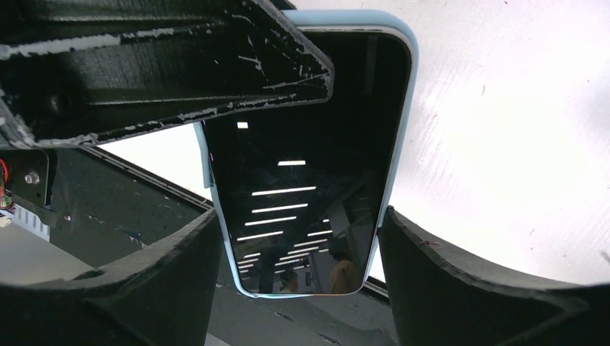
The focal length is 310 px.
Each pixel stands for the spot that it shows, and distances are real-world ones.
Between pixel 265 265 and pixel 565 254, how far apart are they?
219 mm

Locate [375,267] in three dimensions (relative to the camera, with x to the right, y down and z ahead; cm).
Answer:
(6.0, 7.9, 26.6)

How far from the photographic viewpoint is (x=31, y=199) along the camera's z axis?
353 millimetres

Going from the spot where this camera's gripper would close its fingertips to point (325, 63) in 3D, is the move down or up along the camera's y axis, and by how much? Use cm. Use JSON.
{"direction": "up", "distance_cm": 5.4}

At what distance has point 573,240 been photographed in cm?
22.0

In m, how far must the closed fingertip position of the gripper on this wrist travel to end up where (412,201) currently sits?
0.127

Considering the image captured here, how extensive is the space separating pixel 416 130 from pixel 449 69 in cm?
4.7

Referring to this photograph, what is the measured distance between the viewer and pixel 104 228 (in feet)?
1.106

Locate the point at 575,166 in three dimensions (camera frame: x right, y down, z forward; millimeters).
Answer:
(184, -7, 210)

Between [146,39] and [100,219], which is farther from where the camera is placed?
[100,219]

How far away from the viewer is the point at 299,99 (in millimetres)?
100

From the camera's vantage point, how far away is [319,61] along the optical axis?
9.6cm

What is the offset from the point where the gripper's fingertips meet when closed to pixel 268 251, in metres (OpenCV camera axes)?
(-0.017, 0.020, 0.006)

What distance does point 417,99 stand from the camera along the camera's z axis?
227 millimetres

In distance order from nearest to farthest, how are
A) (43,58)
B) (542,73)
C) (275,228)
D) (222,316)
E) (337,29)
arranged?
(43,58), (337,29), (275,228), (542,73), (222,316)

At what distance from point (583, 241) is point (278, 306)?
0.250 meters

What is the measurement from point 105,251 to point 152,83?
337 mm

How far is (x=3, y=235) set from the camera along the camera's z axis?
0.387m

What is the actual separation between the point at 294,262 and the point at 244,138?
0.073 metres

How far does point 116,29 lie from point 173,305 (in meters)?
0.074

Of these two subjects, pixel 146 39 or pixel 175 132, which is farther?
pixel 175 132

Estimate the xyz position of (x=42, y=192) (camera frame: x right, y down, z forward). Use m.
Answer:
(-0.296, 0.018, 0.345)

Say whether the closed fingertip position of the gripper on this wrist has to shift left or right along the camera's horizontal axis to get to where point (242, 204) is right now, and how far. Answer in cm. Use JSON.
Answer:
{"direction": "left", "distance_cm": 2.7}

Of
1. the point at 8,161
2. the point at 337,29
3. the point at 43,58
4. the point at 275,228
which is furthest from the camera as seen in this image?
the point at 8,161

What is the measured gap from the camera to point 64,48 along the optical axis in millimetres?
71

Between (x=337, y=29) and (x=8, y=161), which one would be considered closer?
(x=337, y=29)

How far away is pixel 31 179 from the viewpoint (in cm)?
33.8
